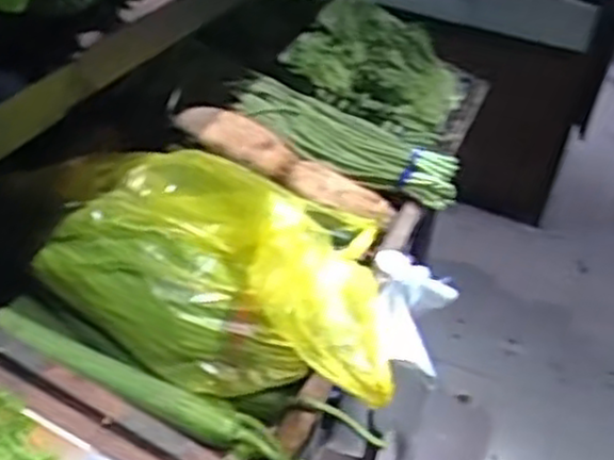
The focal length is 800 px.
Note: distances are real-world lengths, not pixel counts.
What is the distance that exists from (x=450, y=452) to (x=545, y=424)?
0.283m

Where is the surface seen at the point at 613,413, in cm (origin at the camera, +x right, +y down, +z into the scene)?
(77.7, 46.7, 206.0)

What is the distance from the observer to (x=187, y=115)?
1249 millimetres

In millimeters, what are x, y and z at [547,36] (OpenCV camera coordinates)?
(690, -556, 2327)

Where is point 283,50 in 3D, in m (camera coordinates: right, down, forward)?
(-0.043, -0.321, 1.430)

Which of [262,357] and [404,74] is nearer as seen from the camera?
[262,357]

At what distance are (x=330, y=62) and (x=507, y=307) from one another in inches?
43.62

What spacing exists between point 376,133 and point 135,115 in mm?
412

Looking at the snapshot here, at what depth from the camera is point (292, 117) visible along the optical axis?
1.339 meters

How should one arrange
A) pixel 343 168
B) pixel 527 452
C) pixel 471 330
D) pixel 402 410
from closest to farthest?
pixel 402 410 → pixel 343 168 → pixel 527 452 → pixel 471 330

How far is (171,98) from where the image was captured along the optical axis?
1280 mm

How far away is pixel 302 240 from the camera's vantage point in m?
0.814

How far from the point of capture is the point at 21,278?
0.910 m

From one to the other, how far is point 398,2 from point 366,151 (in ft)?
3.636

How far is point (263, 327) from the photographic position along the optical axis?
2.771ft

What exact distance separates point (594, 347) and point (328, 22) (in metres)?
1.268

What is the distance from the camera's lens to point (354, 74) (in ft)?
4.762

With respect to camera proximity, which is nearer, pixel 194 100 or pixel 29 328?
pixel 29 328

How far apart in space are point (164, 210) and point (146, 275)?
0.157 meters

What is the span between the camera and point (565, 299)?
2.368 meters

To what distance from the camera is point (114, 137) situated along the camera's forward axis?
1086mm

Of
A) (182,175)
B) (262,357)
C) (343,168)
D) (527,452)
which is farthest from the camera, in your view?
(527,452)

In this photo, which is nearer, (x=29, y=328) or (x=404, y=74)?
(x=29, y=328)
